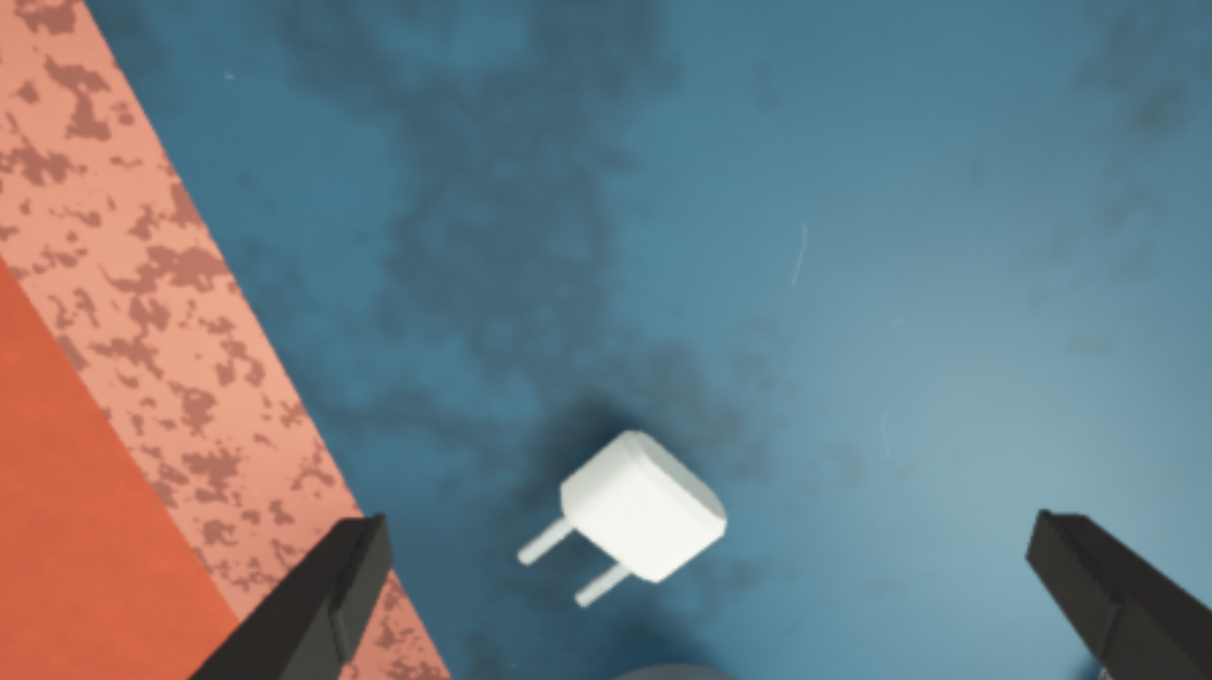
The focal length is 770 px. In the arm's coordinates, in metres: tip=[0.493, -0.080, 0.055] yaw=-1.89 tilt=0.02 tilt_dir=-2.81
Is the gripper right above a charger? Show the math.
Charger: pixel (633, 513)
Spot straight below the gripper: (673, 308)
Offset right in the image ≈ -0.010 m
Offset up in the image ≈ -0.042 m
Image right, in the arm's axes = (cos(yaw), sin(yaw)) = (cos(-1.89), sin(-1.89)) = (-0.314, -0.949)
Image up, in the arm's axes = (-sin(yaw), cos(yaw)) = (0.949, -0.314)
Move = offset right × image right + offset up × image up = -0.010 × (-0.314, -0.949) + (-0.042) × (0.949, -0.314) = (-0.037, 0.023) m
Goal = tip + move = (0.493, -0.080) + (-0.037, 0.023) = (0.456, -0.057) m
Length of the move = √((-0.037)² + 0.023²) = 0.044 m
Lined up (within 0.02 m)? 0.044 ≥ 0.02, so no
